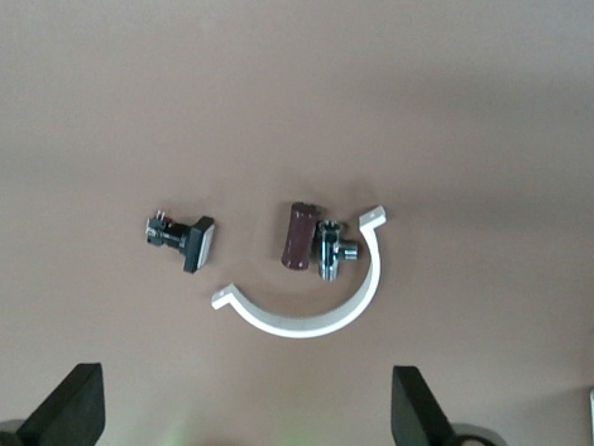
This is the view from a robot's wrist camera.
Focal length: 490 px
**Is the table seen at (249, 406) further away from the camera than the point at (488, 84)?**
Yes

